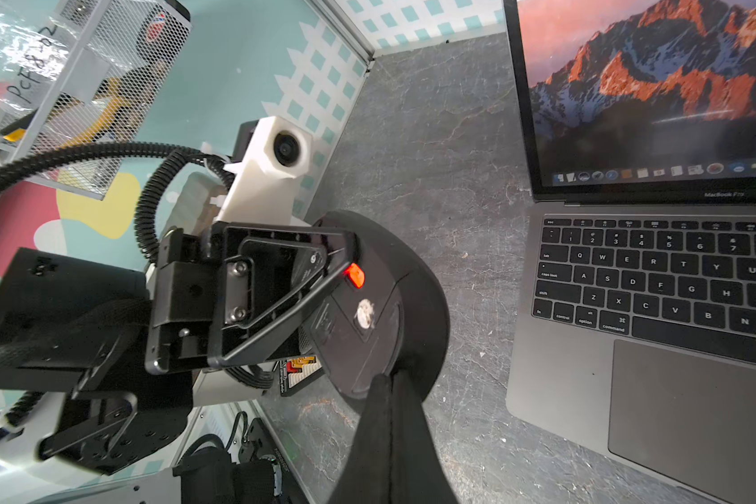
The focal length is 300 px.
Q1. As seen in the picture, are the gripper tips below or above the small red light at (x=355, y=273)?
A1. below

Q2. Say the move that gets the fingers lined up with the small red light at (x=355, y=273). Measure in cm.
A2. left by 1.6 cm, then up by 1.7 cm

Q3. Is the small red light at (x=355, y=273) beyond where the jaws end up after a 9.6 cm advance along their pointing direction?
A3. no

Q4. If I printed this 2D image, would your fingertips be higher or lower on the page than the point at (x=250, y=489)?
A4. higher

